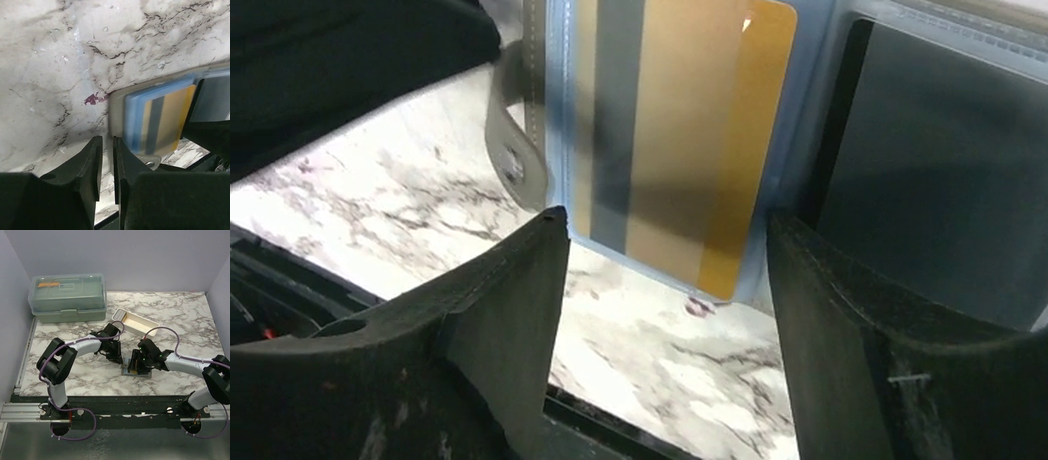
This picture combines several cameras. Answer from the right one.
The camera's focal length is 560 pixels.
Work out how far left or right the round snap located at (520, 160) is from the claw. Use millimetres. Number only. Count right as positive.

-40

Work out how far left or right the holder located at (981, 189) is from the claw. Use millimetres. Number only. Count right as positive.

+69

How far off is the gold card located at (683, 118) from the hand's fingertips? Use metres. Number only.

0.030

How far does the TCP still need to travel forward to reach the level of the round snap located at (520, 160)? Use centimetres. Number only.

1.6

